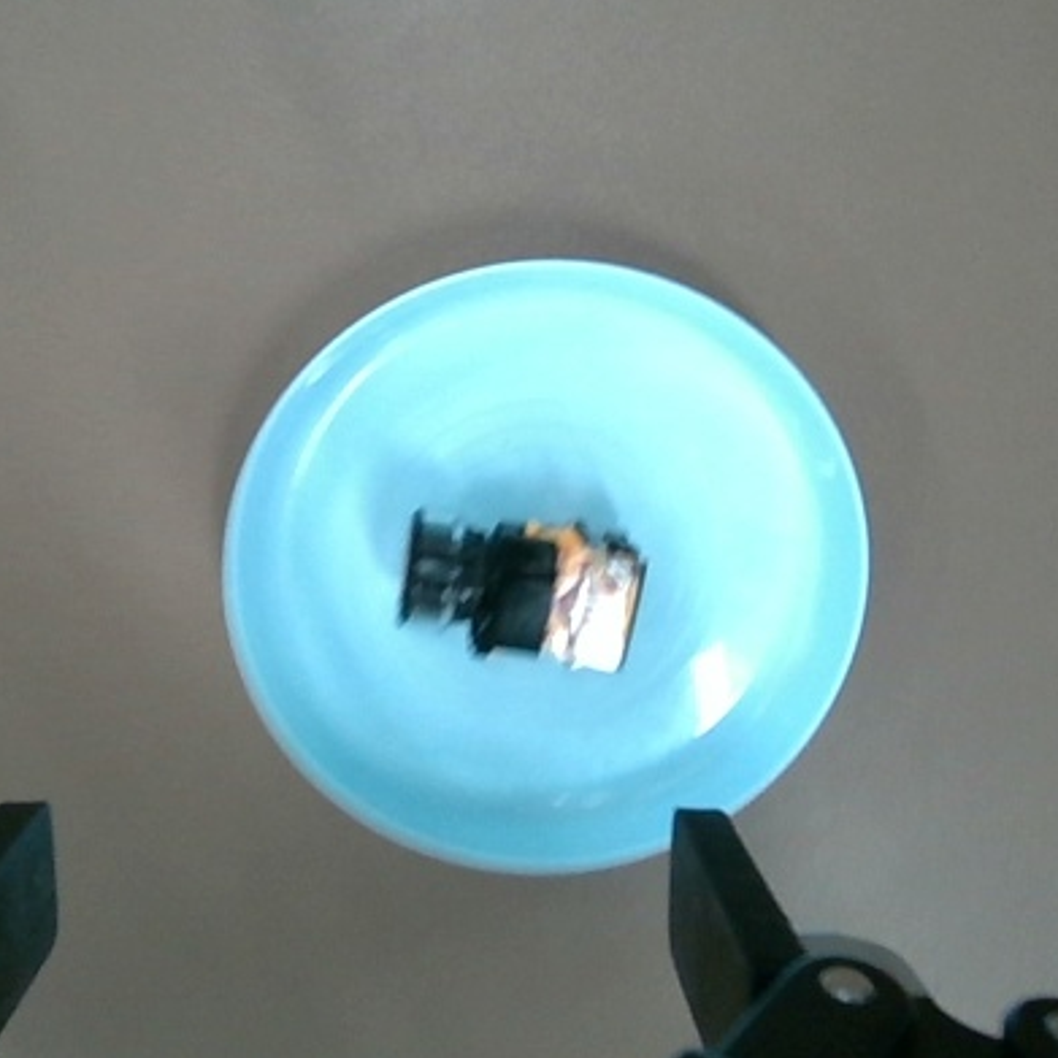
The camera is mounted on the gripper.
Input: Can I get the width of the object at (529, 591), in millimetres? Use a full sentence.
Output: The breadth of the object at (529, 591) is about 37 mm.
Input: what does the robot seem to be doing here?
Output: maybe picking up or placing a small object
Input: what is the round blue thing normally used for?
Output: holding or serving food
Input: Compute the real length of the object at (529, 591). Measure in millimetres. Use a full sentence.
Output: The span of the object at (529, 591) along its longest direction is 68 mm.
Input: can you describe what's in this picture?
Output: a round light blue plate sits on a plain greyish brown surface, with a small black, orange and shiny silvery object lying on it. dark gripper fingers poke in at the bottom right and left edge. the small object looks a bit blurry, so it's hard to say exactly what it is.
